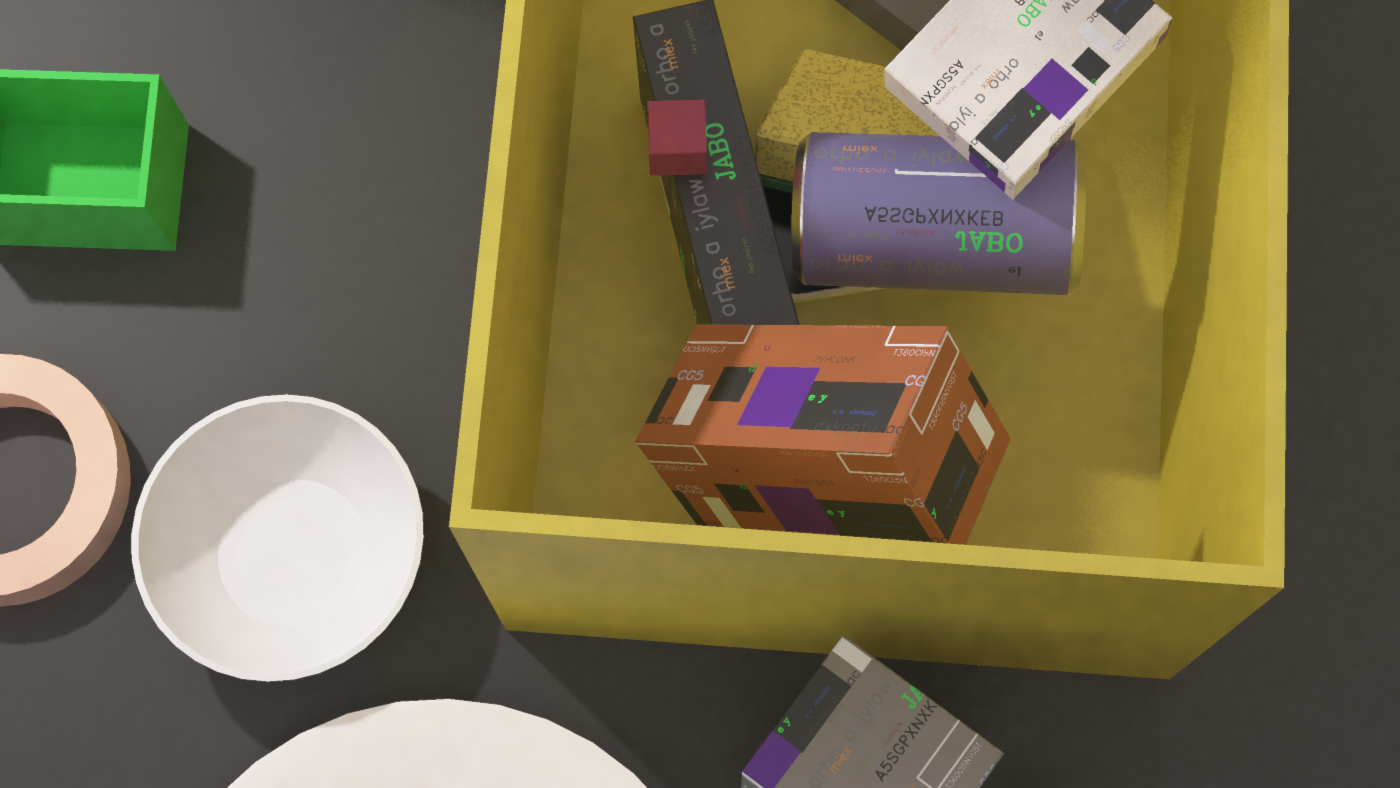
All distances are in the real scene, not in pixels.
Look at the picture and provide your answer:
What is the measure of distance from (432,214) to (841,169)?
22.9cm

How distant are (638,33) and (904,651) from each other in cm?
29.7

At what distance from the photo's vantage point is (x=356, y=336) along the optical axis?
107.6 centimetres

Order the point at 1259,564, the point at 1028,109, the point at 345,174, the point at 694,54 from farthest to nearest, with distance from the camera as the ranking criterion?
the point at 345,174 > the point at 694,54 > the point at 1028,109 > the point at 1259,564

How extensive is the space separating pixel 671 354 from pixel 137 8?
1.043 feet

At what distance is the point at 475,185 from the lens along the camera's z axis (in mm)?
1096

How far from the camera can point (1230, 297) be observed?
0.914 metres

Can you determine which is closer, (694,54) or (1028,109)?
(1028,109)

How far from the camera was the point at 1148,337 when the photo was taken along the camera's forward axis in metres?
1.069

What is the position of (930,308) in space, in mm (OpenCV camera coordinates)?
(108, -40, 1074)

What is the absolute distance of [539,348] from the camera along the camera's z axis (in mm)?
1028

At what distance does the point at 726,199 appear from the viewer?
0.990m

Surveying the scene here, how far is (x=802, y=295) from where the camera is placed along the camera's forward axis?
1.068m

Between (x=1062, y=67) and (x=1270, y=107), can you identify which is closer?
(x=1270, y=107)

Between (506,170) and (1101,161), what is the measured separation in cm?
35.1

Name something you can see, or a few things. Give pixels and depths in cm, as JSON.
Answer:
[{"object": "cube", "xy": [677, 137], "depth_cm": 97.1}, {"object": "bowl", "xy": [277, 537], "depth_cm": 104.7}]

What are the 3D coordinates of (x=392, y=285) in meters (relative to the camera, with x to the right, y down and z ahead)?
(-0.146, -0.051, 1.083)

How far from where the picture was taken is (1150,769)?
101.8cm
